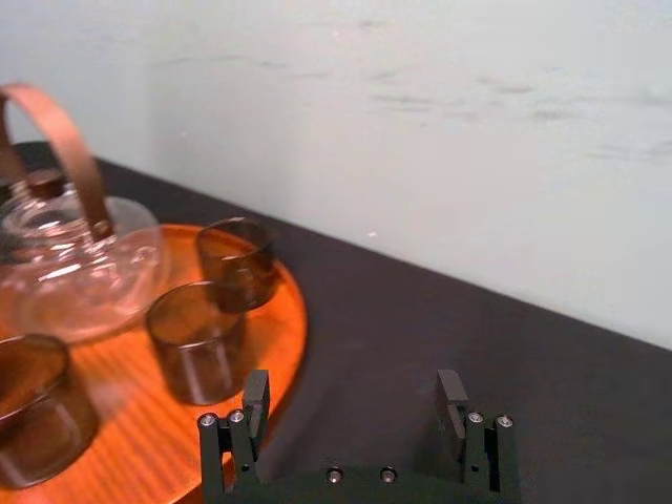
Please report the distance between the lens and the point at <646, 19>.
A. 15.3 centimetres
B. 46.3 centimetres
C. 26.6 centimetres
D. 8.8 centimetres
C
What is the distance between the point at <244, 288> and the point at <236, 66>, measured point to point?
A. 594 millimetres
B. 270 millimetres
B
